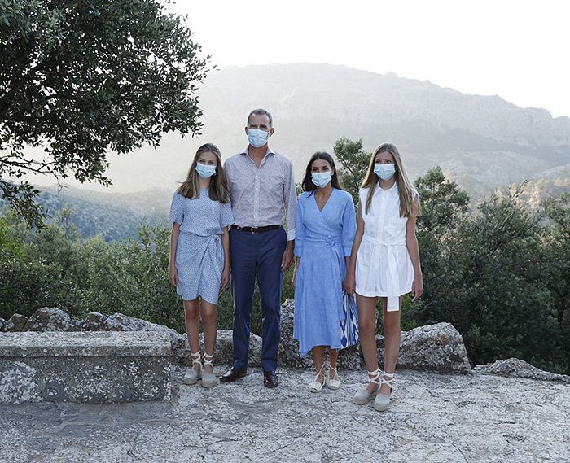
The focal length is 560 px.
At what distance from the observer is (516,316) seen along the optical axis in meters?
18.5

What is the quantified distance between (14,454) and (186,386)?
1.57 m

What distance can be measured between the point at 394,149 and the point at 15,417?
357cm

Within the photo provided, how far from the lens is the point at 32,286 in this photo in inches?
405

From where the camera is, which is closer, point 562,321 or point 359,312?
point 359,312

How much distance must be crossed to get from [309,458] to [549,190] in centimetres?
5998

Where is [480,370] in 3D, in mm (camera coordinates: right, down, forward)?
(2143, 1524, 6082)

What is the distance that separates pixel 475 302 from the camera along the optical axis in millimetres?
18969

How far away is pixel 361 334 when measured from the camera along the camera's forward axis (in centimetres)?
466

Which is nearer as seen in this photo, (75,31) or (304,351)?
(304,351)

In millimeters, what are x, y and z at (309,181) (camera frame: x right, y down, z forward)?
(218, -437, 4887)

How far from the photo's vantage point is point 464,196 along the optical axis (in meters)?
22.1

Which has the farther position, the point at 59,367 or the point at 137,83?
the point at 137,83

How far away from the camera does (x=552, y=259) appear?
2045cm

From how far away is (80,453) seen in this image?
3.57 m

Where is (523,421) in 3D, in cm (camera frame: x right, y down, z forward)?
(185, 148, 432)

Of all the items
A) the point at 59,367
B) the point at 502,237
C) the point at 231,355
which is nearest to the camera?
the point at 59,367

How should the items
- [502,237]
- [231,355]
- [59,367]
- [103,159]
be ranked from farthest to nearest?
[502,237] → [103,159] → [231,355] → [59,367]

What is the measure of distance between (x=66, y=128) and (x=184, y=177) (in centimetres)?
328

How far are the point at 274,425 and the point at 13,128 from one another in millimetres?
5995

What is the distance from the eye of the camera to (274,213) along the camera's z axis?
16.1ft

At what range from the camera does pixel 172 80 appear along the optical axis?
741 cm

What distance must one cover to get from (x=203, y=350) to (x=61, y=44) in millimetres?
3878
